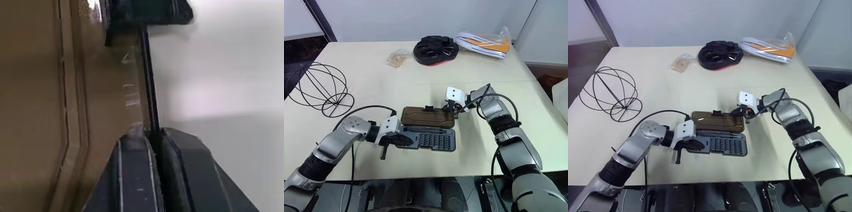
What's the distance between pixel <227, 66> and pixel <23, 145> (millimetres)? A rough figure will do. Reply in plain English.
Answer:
My estimate is 74 mm.
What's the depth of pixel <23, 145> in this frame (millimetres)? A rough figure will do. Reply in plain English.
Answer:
Roughly 100 mm.
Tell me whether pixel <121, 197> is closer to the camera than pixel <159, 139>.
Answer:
yep
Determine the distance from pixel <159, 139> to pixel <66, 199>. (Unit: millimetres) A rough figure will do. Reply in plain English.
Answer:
About 31 mm.
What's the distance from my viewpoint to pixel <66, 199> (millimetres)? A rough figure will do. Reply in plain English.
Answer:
Looks like 97 mm.
